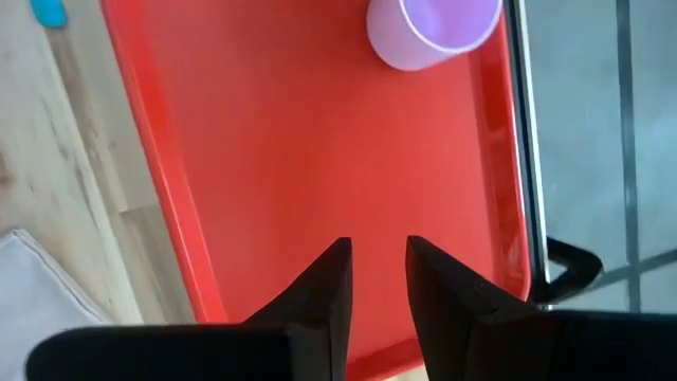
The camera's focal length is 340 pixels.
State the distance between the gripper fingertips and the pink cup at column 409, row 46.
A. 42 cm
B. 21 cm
B

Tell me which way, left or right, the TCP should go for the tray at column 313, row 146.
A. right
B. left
B

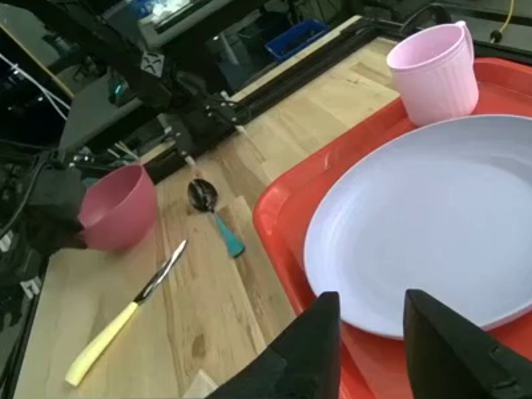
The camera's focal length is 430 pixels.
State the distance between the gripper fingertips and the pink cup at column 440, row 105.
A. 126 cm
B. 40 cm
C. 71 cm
B

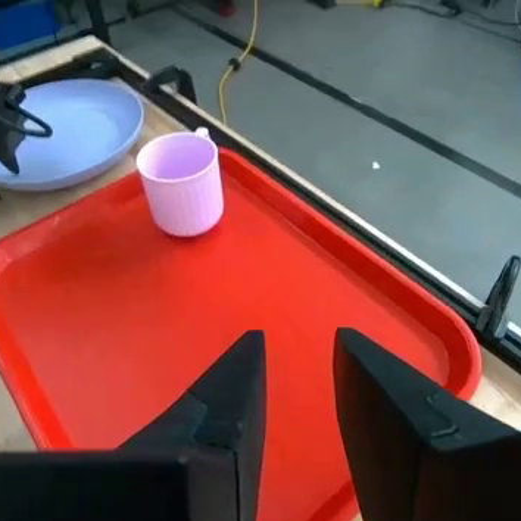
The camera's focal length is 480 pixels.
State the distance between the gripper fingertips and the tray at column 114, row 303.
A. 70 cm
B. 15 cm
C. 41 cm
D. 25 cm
C

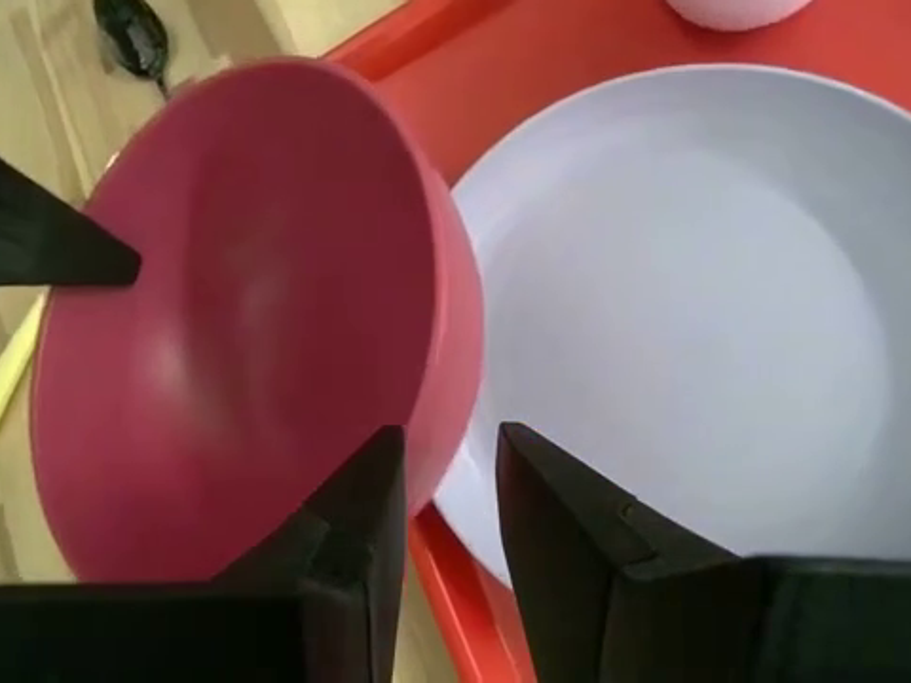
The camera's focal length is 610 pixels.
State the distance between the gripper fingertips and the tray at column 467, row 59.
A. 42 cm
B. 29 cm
B

